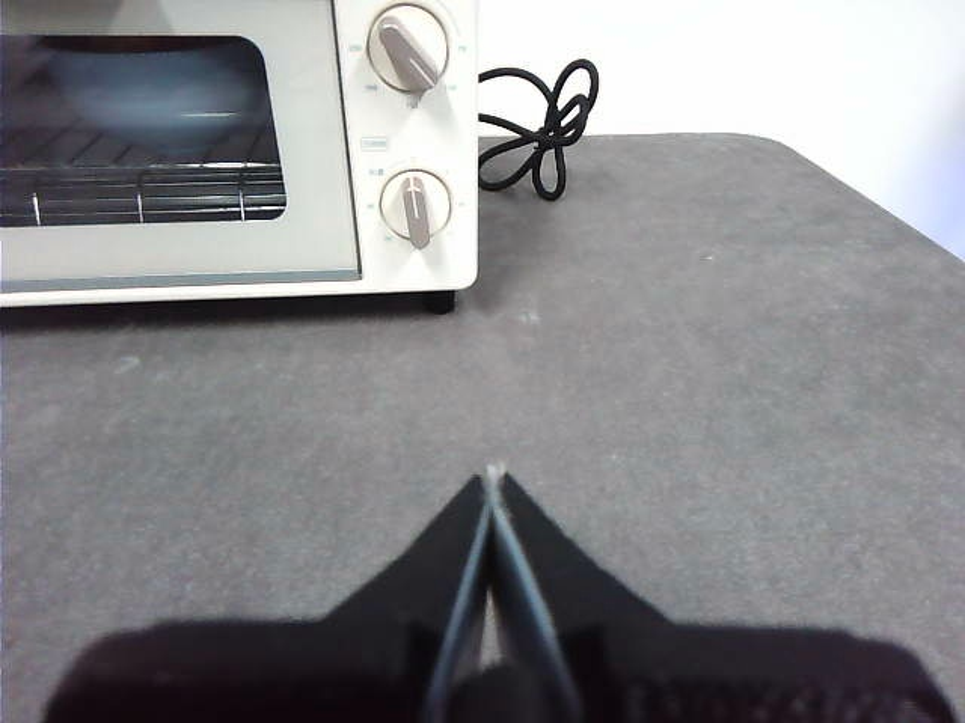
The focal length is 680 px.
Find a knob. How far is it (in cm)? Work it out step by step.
Position in the image: (407, 38)
Edges: (370, 49), (447, 49)
Span in pixels = 447 - 370 = 77 px
True span ≈ 3.5 cm
Depth = focal length × true span / span in pixels = 680 × 3.5 / 77 = 30.9 cm
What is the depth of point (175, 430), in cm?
31.8
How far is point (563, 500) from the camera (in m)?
0.289
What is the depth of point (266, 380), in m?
0.352
